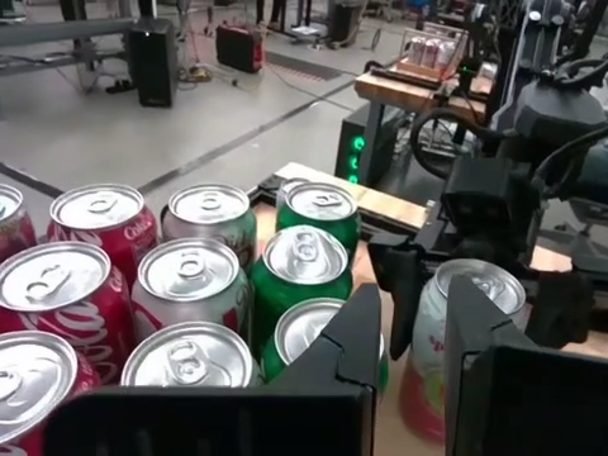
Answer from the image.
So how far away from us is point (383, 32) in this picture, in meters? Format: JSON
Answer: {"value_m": 5.66}
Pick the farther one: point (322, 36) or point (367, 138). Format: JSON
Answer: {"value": "point (322, 36)"}
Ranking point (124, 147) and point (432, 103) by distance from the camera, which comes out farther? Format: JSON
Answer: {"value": "point (124, 147)"}
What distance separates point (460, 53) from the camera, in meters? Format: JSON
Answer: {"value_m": 1.82}
